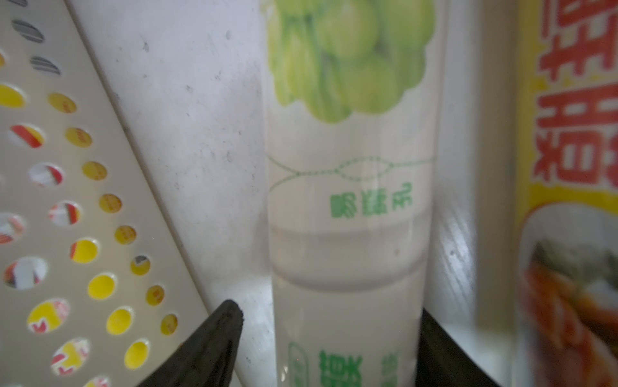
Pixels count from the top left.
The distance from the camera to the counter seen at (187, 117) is 4.1 inches.
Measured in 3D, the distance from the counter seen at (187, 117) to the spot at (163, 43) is 1.2 inches.
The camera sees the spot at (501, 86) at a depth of 2.9 inches.
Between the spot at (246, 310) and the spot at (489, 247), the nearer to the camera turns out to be the spot at (489, 247).
